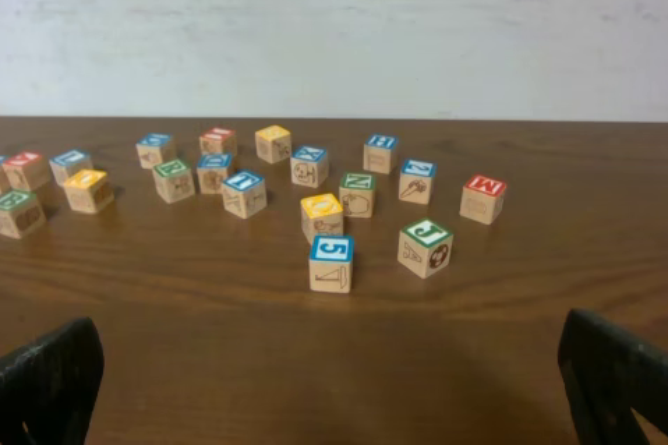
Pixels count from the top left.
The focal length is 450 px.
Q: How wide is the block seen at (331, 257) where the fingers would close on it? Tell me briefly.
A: 3.0 cm, roughly.
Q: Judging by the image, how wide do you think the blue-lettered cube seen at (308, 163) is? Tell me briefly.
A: That'd be about 3.8 cm.
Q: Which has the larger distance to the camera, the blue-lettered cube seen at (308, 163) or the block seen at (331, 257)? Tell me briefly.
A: Looks like the blue-lettered cube.
